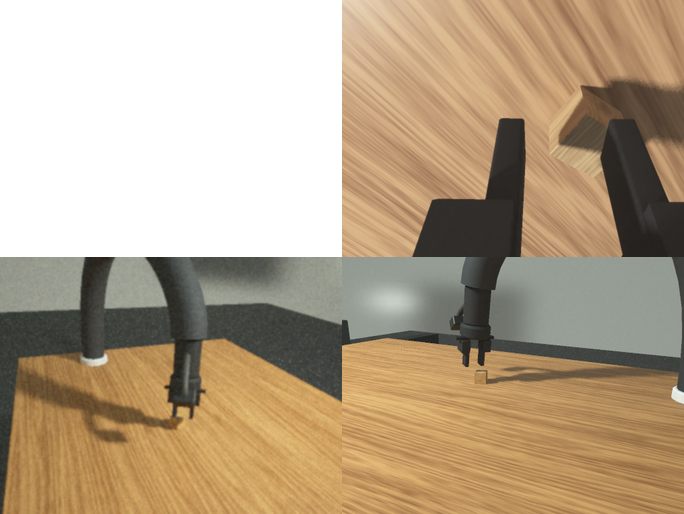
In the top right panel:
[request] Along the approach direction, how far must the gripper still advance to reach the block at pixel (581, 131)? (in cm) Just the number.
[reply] 1.2
